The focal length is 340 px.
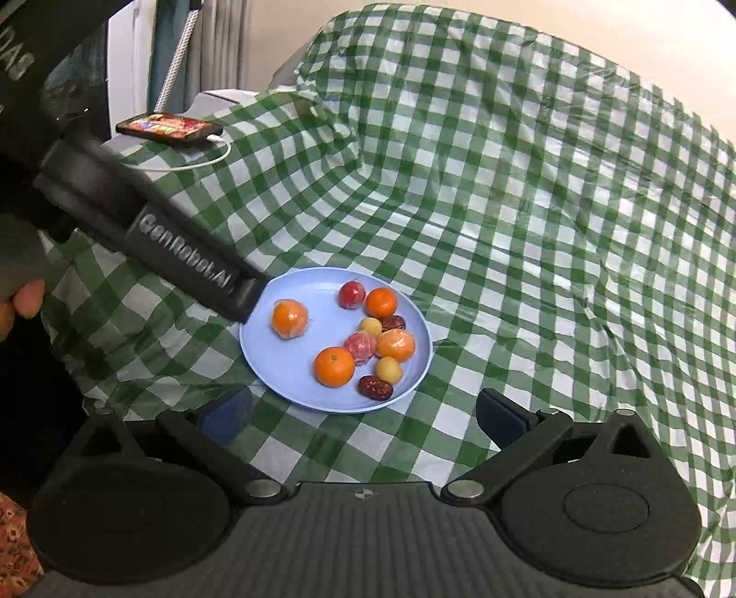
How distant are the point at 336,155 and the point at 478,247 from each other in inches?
12.18

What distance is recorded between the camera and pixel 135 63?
667mm

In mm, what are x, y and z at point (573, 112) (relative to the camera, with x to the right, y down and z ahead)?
(400, -376, 494)

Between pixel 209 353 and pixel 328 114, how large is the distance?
18.28 inches

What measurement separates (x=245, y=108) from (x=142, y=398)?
0.448m

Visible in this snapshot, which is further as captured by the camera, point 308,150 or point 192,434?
point 308,150

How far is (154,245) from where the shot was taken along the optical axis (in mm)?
76

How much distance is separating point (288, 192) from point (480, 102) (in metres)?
0.408

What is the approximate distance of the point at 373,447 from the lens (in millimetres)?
280

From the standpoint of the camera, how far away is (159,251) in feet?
0.254

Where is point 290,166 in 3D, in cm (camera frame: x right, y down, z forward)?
(-12.2, -22.5, 51.2)

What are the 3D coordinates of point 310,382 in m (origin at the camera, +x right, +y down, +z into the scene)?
(-0.053, 0.072, 0.319)

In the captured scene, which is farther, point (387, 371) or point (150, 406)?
point (387, 371)

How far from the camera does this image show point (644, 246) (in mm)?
509

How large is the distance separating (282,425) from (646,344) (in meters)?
0.571

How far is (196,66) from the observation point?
0.680m

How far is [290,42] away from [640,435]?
113.2 cm

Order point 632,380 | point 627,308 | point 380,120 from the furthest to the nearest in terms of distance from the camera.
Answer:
point 380,120 > point 627,308 > point 632,380

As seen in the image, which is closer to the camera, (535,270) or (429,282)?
(429,282)

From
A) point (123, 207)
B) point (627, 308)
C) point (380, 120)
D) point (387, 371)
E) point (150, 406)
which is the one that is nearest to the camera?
point (123, 207)

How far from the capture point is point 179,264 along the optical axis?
8.3 centimetres

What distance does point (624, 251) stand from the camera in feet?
1.727

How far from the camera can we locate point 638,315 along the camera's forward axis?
48.0cm
